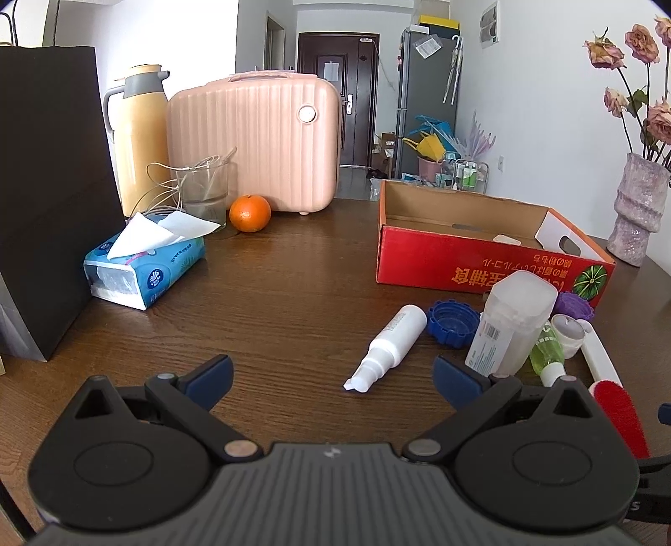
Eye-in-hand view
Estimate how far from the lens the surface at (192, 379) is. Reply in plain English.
Seen from the camera, the surface at (192, 379) lies at a depth of 0.098m.

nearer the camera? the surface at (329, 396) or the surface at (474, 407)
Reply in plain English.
Between the surface at (329, 396) and the surface at (474, 407), the one more in the foreground is the surface at (474, 407).

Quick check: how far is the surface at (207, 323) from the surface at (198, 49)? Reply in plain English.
The segment joining the surface at (207, 323) and the surface at (198, 49) has a length of 2.813m.

